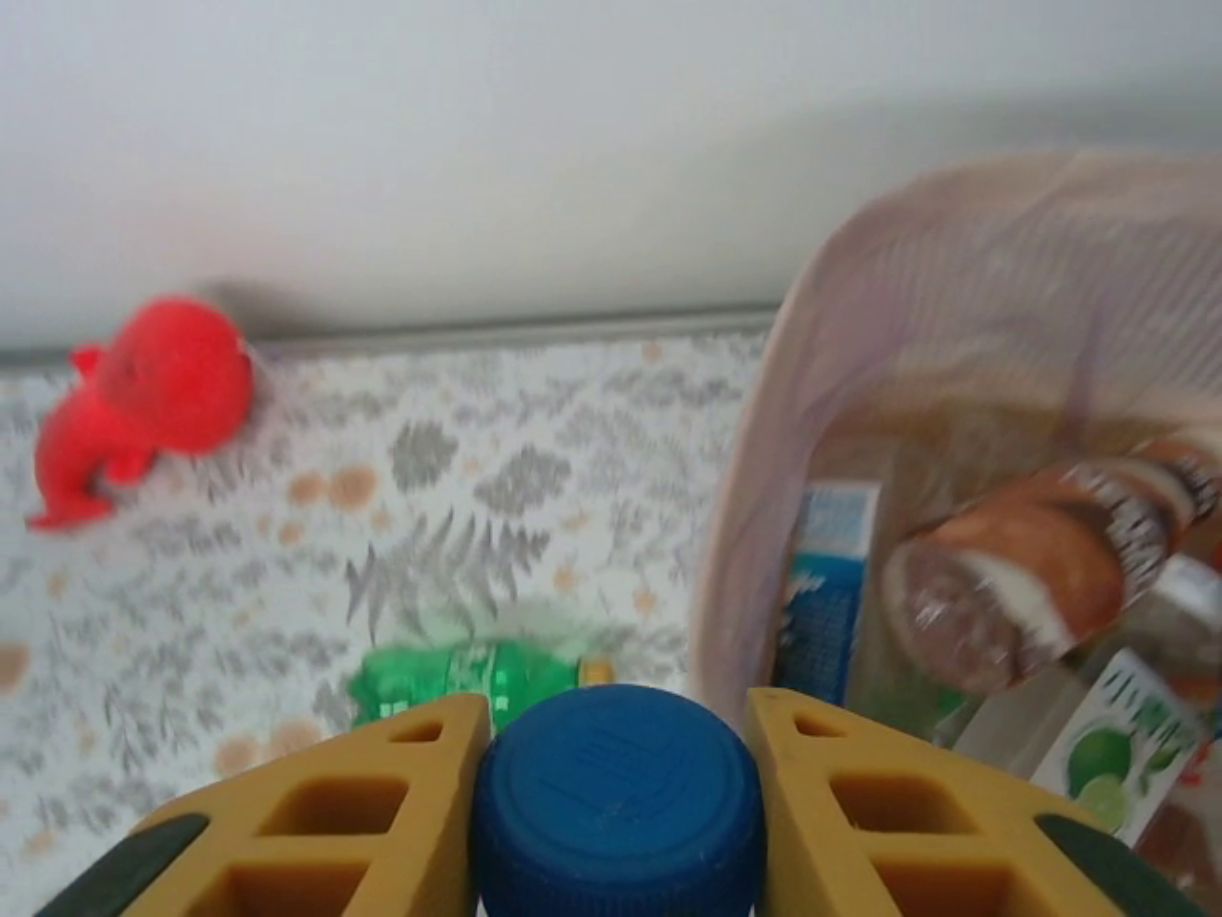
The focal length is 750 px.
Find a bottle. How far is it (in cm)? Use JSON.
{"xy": [510, 673], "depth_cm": 43.8}
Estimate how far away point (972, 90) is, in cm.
45.7
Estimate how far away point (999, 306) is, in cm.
28.2
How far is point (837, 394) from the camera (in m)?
0.30
